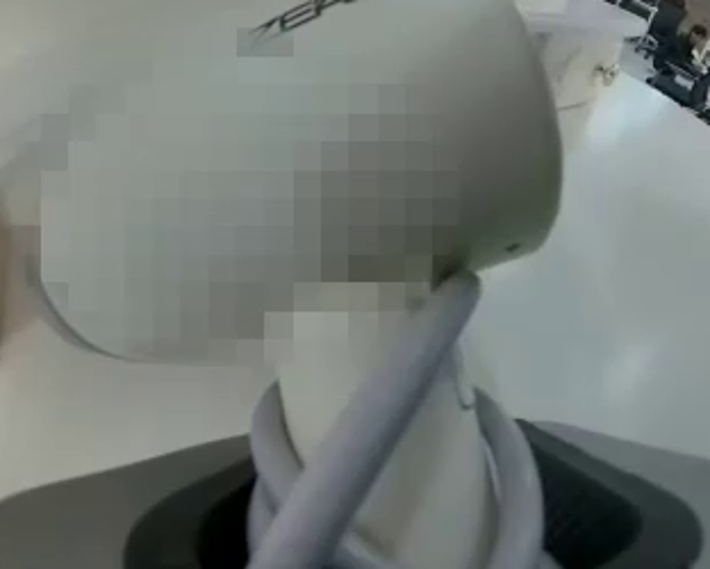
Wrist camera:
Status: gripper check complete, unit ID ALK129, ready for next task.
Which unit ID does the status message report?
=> ALK129
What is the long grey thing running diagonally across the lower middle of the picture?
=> It looks like a thick grey cable or tube.
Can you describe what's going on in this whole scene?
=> A pale, rounded object with dark lettering fills much of the view, and part of it is hidden by pixelation. A thick grey cable loops around the pale part below it, with dark grey pieces at the bottom corners. Behind it is a smooth white surface, and a bit of a room with dark chairs shows in the top right corner.
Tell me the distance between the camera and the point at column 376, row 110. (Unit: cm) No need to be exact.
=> approximately 6cm
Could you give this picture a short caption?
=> A pale rounded device with a thick grey cable, seen up close above a white surface.
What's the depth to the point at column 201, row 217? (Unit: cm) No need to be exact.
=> approximately 7cm
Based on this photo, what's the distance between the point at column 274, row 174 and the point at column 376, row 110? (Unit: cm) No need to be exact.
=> approximately 2cm
